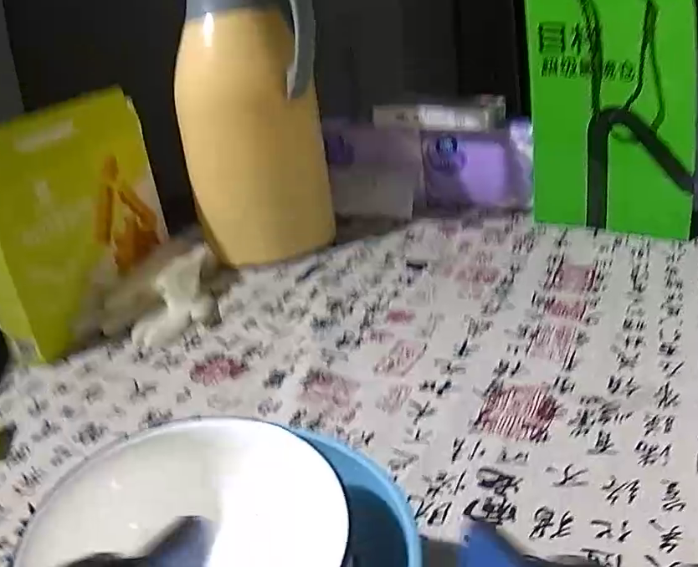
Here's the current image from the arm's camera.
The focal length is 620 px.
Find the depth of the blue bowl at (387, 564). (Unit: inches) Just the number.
7.4
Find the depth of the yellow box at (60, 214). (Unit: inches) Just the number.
19.8
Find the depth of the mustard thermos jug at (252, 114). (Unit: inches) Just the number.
22.3
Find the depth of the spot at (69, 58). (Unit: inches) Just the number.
106.4
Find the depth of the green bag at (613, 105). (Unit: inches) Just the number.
22.6
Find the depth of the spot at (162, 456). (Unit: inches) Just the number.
8.8
